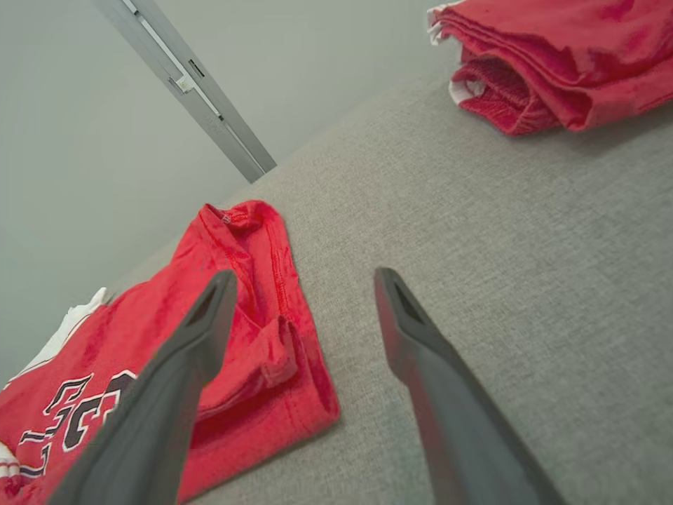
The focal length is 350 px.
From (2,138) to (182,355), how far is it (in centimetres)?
70.4

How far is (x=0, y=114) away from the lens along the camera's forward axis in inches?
18.65

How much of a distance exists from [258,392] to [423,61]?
24.86 inches

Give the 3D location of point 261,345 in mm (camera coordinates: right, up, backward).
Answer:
(-37, -46, -168)

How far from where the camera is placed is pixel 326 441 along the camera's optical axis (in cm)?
15.7

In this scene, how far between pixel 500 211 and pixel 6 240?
844 mm

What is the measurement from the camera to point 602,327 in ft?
0.455

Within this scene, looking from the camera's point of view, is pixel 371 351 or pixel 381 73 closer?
pixel 371 351

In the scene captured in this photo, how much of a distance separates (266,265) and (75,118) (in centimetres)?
51.6

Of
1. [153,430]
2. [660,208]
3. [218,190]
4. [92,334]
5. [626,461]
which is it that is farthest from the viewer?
[218,190]

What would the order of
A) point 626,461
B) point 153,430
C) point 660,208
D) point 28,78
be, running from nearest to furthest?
point 153,430 < point 626,461 < point 660,208 < point 28,78

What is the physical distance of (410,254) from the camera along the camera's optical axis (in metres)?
0.199

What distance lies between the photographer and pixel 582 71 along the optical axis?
0.169m

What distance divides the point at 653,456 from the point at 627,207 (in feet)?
0.329

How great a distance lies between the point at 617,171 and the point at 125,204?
2.324ft

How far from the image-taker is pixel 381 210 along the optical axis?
9.19 inches

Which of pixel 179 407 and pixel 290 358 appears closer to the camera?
pixel 179 407

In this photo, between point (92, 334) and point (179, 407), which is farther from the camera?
point (92, 334)

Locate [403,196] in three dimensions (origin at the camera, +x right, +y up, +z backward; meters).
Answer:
(0.043, 0.036, -0.232)

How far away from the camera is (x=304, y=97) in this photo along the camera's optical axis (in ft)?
2.003

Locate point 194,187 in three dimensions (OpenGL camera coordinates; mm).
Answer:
(-280, 129, -651)

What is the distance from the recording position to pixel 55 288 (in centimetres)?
69.0

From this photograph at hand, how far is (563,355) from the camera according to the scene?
5.47 inches
